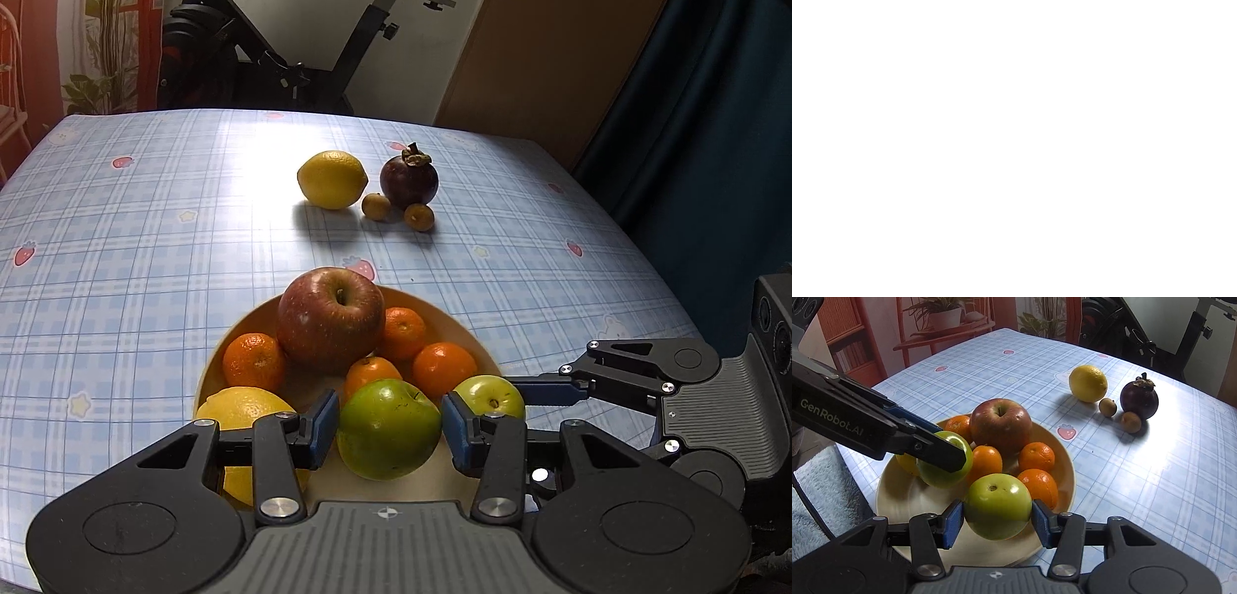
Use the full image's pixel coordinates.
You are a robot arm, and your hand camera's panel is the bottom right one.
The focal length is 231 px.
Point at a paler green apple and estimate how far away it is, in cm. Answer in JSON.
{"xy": [997, 506], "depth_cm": 12.3}
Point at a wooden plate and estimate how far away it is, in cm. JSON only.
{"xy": [1061, 468], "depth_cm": 21.3}
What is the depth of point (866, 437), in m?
0.095
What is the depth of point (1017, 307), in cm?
91.9
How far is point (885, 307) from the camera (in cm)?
70.9
